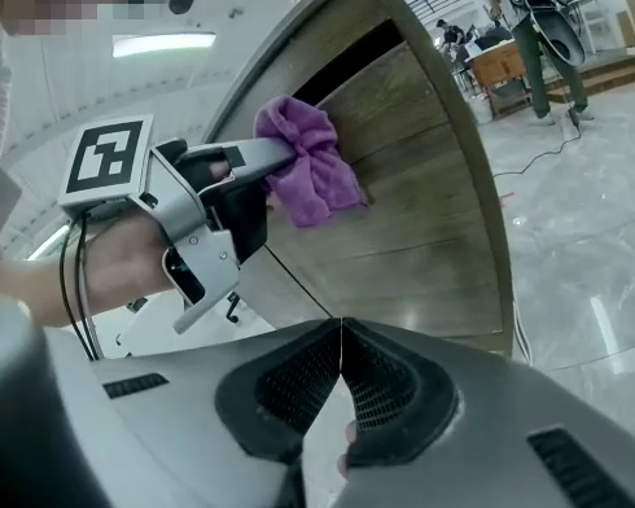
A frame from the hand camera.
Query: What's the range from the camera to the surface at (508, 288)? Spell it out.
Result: Eight inches
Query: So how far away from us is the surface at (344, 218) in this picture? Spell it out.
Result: Ten inches
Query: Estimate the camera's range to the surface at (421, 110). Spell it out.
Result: Five inches
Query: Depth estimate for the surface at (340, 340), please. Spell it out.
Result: Four inches
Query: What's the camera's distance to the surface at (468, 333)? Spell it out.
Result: Twelve inches
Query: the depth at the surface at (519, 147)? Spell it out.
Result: Thirty-two inches
